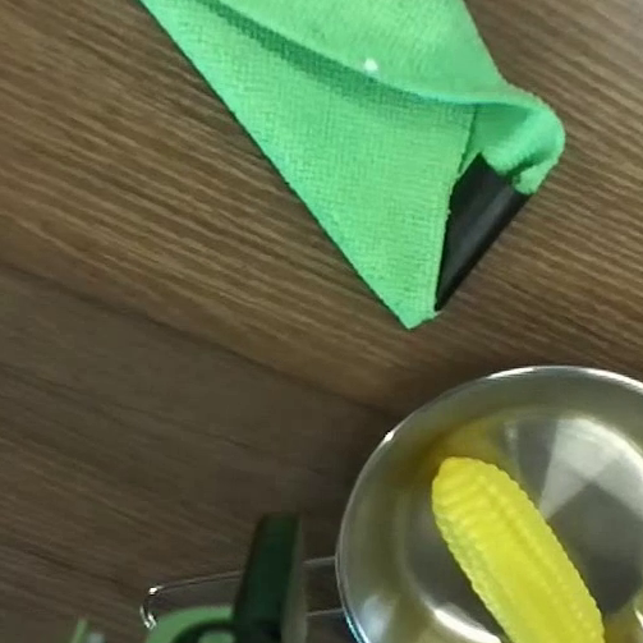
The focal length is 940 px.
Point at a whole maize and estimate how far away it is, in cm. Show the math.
Pixel: (518, 568)
Opposite edges: (469, 585), (554, 533)
Size in pixels = √((554 - 469)² + (585 - 533)²) = 100 px
Real size ≈ 3.5 cm
Depth = focal length × real size / size in pixels = 940 × 3.5 / 100 = 32.9 cm
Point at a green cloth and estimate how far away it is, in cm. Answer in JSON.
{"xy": [353, 127], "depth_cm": 28.4}
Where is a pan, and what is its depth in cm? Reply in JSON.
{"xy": [630, 542], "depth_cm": 33.7}
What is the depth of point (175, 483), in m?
0.331
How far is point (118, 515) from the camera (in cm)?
33.6
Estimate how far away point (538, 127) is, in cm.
27.6
